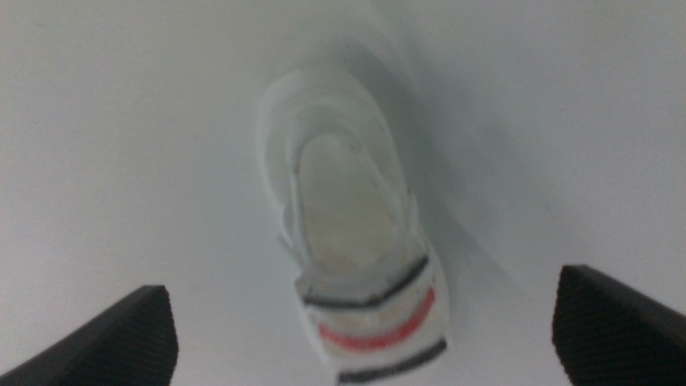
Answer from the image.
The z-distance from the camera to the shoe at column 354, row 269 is 18.4 centimetres.
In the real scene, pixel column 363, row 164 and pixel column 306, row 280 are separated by 4.7 centimetres, point to point.
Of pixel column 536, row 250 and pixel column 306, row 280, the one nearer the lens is pixel column 306, row 280.
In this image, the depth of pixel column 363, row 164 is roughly 17.7 centimetres.
